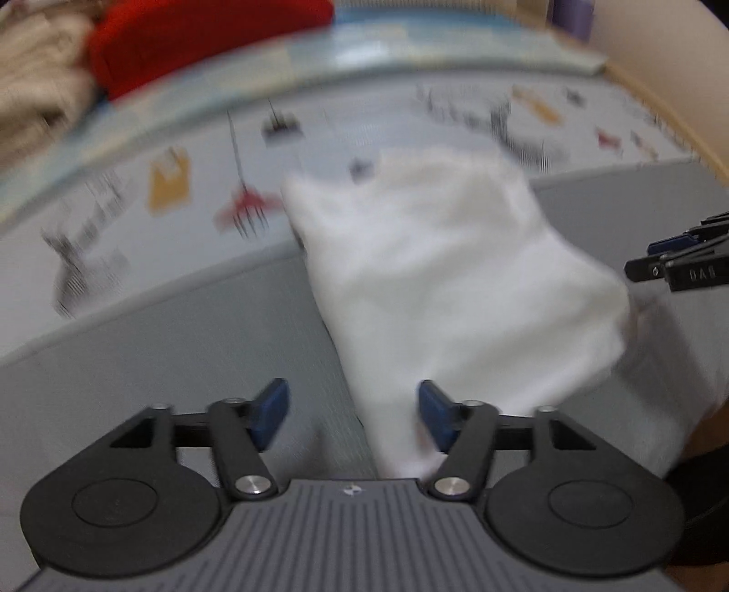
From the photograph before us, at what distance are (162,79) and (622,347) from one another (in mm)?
932

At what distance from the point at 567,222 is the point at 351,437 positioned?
328mm

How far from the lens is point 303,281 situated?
29.8 centimetres

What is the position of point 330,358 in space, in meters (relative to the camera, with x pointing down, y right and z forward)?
(0.043, -0.019, 0.261)

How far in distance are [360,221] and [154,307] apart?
212 mm

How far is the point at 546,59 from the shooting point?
0.61m

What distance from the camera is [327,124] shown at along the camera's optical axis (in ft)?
1.41

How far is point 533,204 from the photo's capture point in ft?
0.96

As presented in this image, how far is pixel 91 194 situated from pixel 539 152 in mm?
678

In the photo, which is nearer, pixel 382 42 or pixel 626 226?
pixel 626 226

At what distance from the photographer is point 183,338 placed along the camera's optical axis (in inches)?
10.75

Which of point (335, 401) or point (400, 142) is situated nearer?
point (335, 401)

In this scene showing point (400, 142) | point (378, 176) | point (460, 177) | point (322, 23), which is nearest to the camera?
point (460, 177)

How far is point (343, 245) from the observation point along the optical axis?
254 mm

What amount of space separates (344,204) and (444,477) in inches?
10.60

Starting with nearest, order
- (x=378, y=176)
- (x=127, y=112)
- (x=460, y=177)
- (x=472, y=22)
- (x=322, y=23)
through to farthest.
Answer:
(x=460, y=177), (x=378, y=176), (x=127, y=112), (x=322, y=23), (x=472, y=22)

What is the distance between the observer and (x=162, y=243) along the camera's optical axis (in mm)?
330

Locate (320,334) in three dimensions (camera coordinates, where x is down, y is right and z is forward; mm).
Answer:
(25, -27, 272)

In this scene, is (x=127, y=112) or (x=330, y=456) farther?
(x=127, y=112)

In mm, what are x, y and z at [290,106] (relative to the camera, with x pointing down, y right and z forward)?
(-310, -101, 464)

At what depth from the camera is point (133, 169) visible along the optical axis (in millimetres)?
409

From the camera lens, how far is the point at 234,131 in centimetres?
43.6

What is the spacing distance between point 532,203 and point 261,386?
299mm
